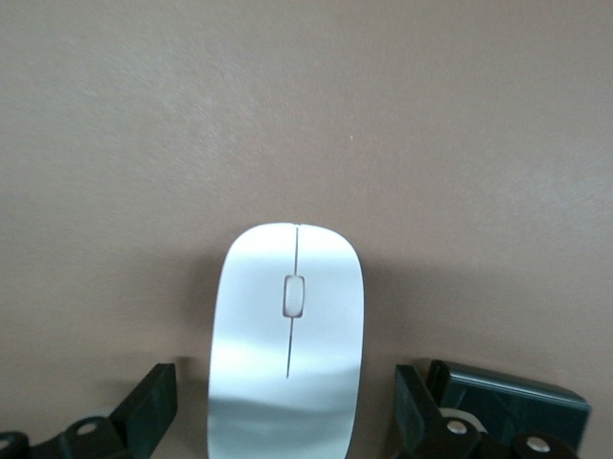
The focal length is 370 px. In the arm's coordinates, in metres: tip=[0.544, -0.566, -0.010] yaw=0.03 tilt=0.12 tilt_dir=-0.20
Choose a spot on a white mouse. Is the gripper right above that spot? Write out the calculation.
White mouse: at (286, 335)
Spot straight below the gripper: (286, 373)
Offset right in the image ~ 0.000 m
Offset up in the image ~ 0.024 m
Image right, in the arm's axes = (cos(yaw), sin(yaw)) = (cos(0.03), sin(0.03)) = (1.000, 0.030)
Image up, in the arm's axes = (-sin(yaw), cos(yaw)) = (-0.030, 1.000)
Move = offset right * image right + offset up * image up = 0.000 * (1.000, 0.030) + 0.024 * (-0.030, 1.000) = (-0.001, 0.024) m
Target = tip + move = (0.544, -0.566) + (-0.001, 0.024) = (0.543, -0.542) m
Length of the move = sqrt((-0.001)**2 + 0.024**2) = 0.024 m
Lined up (within 0.02 m)? 0.024 >= 0.02, so no
